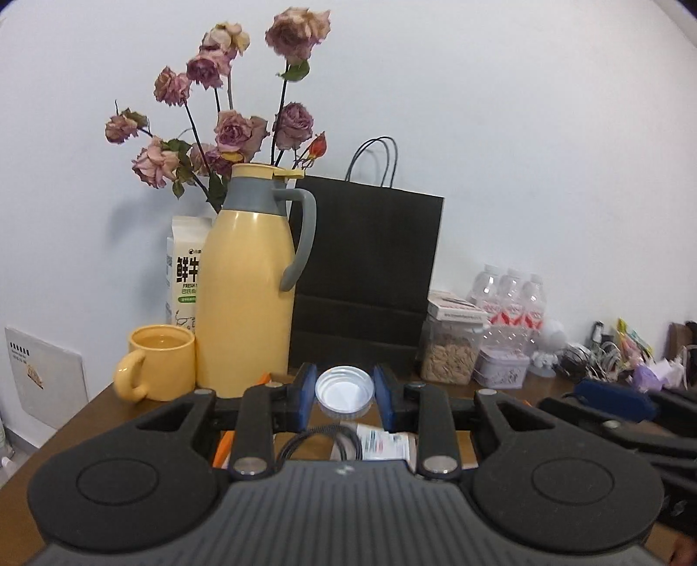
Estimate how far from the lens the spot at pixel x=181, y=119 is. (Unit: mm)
573 mm
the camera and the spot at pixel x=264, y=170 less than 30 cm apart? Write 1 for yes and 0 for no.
0
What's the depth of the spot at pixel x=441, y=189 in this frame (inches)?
24.9 in
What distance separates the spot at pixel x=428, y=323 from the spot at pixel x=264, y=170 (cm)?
37.3 cm
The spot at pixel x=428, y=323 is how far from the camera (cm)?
56.5 cm
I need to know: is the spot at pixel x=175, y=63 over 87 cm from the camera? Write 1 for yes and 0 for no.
0
